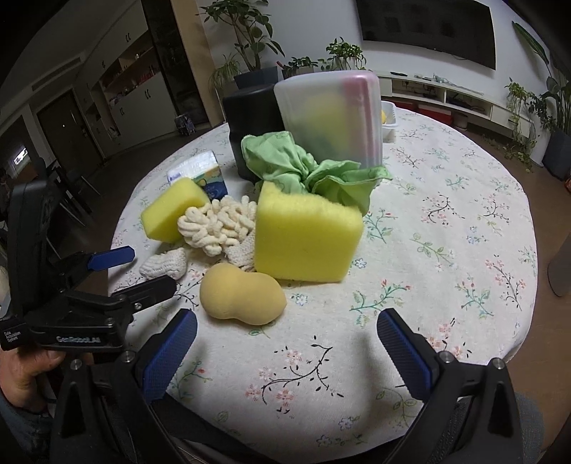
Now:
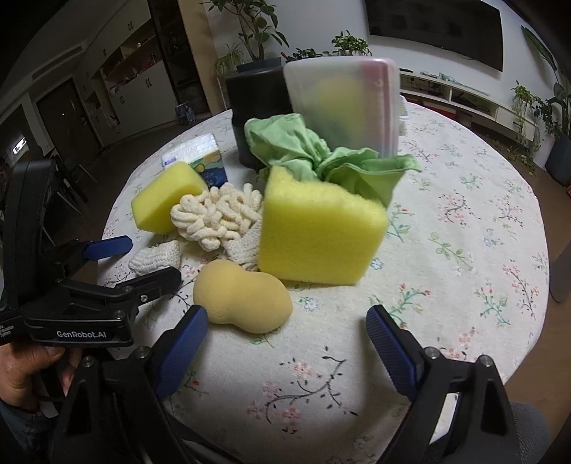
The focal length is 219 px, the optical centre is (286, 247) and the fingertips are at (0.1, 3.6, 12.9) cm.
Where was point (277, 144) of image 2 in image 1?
[269, 160]
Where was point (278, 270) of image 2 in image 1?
[273, 271]
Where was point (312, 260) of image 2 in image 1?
[300, 261]
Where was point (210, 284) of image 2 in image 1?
[214, 285]
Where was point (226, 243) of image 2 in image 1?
[227, 249]
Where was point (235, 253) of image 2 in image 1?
[235, 257]
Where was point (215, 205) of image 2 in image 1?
[216, 216]
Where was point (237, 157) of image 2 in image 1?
[236, 170]
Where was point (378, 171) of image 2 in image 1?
[354, 181]
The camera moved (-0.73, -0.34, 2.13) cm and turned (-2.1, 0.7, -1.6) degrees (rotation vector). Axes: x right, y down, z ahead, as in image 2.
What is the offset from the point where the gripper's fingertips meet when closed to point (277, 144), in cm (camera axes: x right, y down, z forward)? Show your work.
Match in image 1: (269, 160)
Lens distortion: small
With the camera's turn undone = (269, 160) rotated by (2.1, -0.7, 1.6) degrees = (269, 150)
Disparity in x = 269 - 277 = -8 px, too small to triangulate
Depth by eye ~ 14.6 cm
Right of the camera ~ -0.7 cm
Down from the camera ~ -7.5 cm
Offset = (right, down, depth) - fingertips = (-0.7, -7.5, 14.6) - (0.1, 3.6, 12.9) = (-0.8, -11.1, 1.7) cm
Would closing now pinch that exact spot? no
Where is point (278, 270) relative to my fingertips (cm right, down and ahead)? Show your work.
Match in image 1: (273, 271)
Lens distortion: small
With the camera's turn undone = (273, 271) rotated by (2.1, -0.7, 1.6) degrees = (270, 263)
Disparity in x = 270 - 278 = -8 px, too small to triangulate
Depth by eye ~ 12.6 cm
Right of the camera = (x - centre x) * depth / focal length = (278 - 286) * 12.6 / 219 = -0.5 cm
Down from the camera = (y - centre y) * depth / focal length = (270 - 247) * 12.6 / 219 = 1.3 cm
Offset = (right, down, depth) - fingertips = (-0.5, 1.3, 12.6) - (0.1, 3.6, 12.9) = (-0.6, -2.3, -0.3) cm
Would closing now pinch that exact spot? no
